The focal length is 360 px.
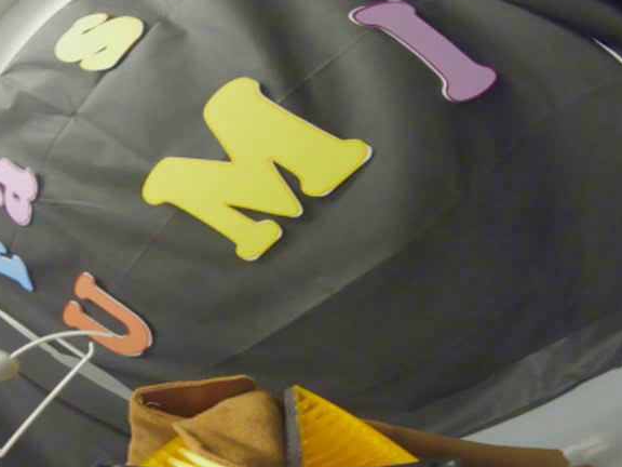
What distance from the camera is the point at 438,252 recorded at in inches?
27.91

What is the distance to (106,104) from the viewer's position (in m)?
0.66

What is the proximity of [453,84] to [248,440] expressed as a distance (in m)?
0.64

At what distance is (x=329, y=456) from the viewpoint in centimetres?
8.5

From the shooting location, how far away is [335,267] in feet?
2.50

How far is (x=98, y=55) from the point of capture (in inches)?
23.80

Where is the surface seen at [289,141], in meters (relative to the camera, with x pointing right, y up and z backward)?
(-0.033, 0.195, -0.638)

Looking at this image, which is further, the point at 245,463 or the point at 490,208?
the point at 490,208

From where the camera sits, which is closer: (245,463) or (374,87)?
(245,463)

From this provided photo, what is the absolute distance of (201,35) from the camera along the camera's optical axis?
559 mm

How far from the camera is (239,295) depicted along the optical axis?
2.798 feet

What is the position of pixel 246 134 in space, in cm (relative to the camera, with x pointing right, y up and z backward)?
(-11.3, 21.7, -64.6)

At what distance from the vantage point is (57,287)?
1013 mm

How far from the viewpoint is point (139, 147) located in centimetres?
70.3

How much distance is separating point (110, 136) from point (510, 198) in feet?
2.80

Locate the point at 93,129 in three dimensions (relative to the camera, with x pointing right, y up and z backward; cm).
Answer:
(-49.2, 31.2, -70.2)

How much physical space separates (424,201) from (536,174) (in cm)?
24.4

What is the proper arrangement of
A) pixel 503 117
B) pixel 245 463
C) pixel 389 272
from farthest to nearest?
pixel 389 272
pixel 503 117
pixel 245 463

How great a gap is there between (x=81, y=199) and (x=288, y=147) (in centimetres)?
59.0

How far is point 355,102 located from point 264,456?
60.8 cm

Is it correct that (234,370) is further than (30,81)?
Yes

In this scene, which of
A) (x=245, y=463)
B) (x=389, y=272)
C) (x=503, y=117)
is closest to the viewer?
(x=245, y=463)

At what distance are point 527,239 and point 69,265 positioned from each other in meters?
1.26
